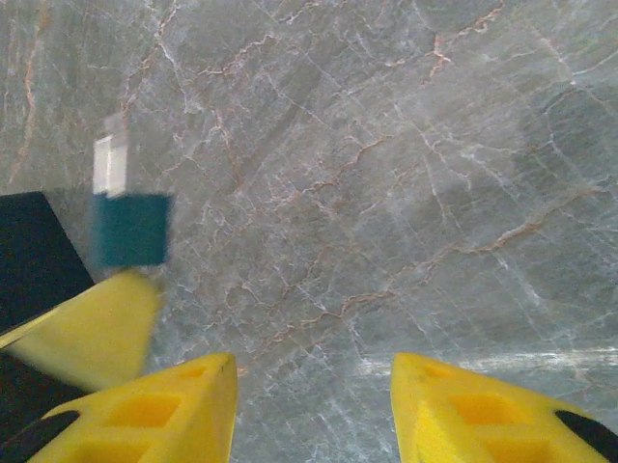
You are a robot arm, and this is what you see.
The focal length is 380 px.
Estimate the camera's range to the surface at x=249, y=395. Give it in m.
0.227 meters.

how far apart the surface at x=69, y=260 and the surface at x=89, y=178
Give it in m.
0.074 meters.

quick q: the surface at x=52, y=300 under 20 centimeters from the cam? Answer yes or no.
No.

